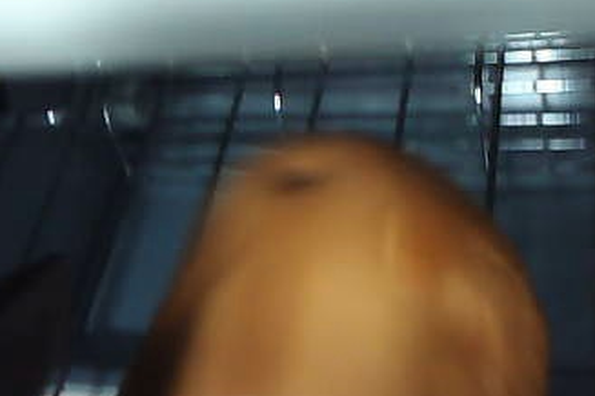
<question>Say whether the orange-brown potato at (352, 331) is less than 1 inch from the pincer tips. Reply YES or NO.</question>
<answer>NO.</answer>
